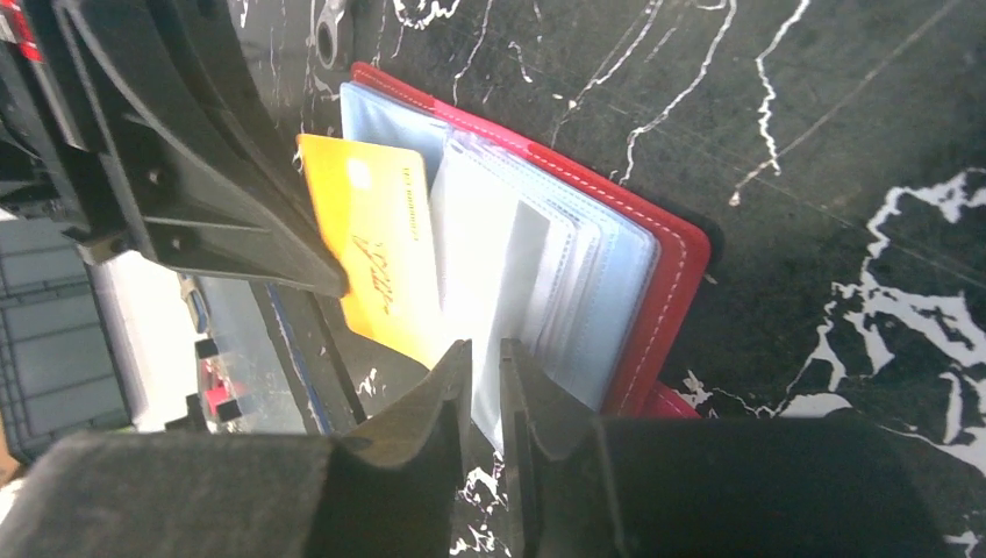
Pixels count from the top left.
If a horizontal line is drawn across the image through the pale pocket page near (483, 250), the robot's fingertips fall below it.
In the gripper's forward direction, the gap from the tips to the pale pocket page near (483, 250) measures 2 cm.
